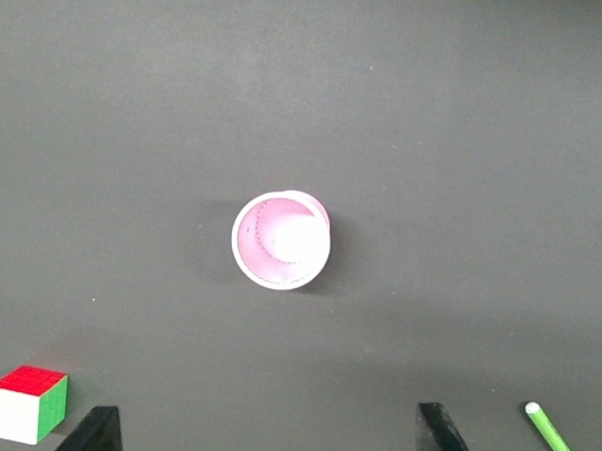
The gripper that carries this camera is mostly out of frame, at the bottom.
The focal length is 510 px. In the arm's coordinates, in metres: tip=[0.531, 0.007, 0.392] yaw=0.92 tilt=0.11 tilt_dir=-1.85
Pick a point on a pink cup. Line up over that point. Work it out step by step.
Pink cup: at (282, 239)
Going straight down, the gripper lands at: (330, 257)
Error right in the image ≈ -0.051 m
Error up in the image ≈ 0.022 m
Image right, in the arm's axes = (cos(yaw), sin(yaw)) = (cos(0.92), sin(0.92)) = (0.606, 0.796)
Image up, in the arm's axes = (-sin(yaw), cos(yaw)) = (-0.796, 0.606)
Move = error right × image right + error up × image up = -0.051 × (0.606, 0.796) + 0.022 × (-0.796, 0.606) = (-0.048, -0.027) m
New position = tip + move = (0.531, 0.007) + (-0.048, -0.027) = (0.483, -0.020) m
Length of the move = √((-0.048)² + (-0.027)²) = 0.055 m
Already lined up (within 0.02 m)? 0.055 ≥ 0.02, so no
